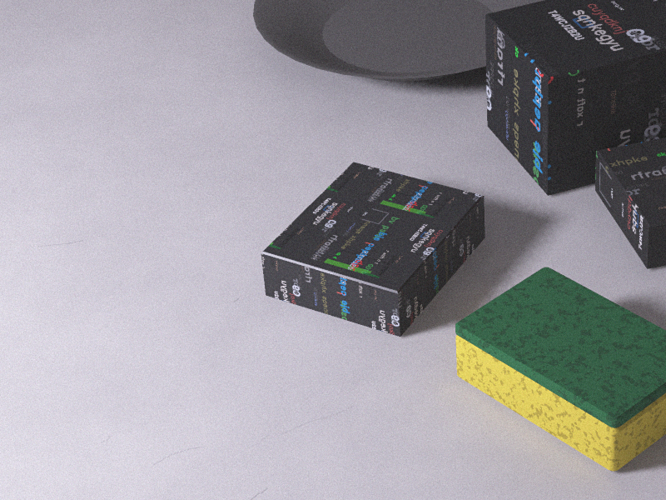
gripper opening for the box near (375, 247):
8 cm
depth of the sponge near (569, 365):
75 cm
